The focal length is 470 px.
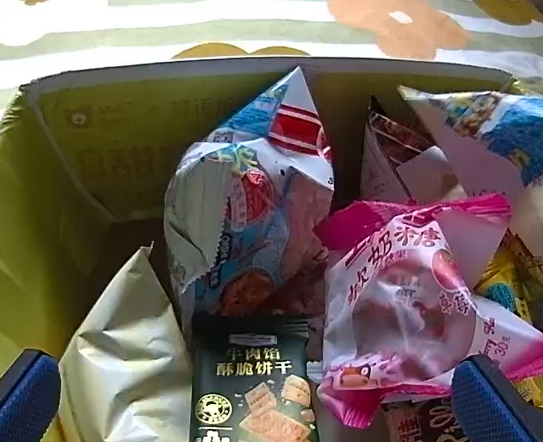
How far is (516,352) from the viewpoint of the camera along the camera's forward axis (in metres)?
0.131

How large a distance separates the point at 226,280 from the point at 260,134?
74mm

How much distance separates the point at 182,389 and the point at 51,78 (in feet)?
0.552

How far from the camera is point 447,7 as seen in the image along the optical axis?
0.921 metres

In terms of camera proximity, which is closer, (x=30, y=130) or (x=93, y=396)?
(x=93, y=396)

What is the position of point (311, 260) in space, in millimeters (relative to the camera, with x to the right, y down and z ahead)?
(20, 20, 236)

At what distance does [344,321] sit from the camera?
185mm

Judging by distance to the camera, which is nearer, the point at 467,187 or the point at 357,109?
the point at 467,187

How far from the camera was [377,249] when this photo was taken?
0.183m

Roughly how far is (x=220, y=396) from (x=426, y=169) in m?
0.163

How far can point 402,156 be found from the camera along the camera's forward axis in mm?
252

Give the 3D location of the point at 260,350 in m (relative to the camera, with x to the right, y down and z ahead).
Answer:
(-0.005, 0.055, 0.193)

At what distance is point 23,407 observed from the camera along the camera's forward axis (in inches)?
3.47

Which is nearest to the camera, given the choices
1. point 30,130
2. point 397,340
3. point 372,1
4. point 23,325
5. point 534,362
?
point 534,362

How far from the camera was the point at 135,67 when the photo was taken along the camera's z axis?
22.8 centimetres

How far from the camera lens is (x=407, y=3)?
90.1 cm

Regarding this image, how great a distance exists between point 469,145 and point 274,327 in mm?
121

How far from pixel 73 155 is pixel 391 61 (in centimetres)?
19.5

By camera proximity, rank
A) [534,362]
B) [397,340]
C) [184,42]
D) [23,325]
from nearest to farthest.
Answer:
[534,362], [397,340], [23,325], [184,42]

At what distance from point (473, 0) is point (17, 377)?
1.183 m

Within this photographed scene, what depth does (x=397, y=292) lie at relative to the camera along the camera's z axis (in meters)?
0.164

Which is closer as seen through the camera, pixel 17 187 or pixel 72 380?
pixel 72 380

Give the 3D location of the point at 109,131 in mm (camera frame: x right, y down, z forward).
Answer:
(-92, -51, 252)
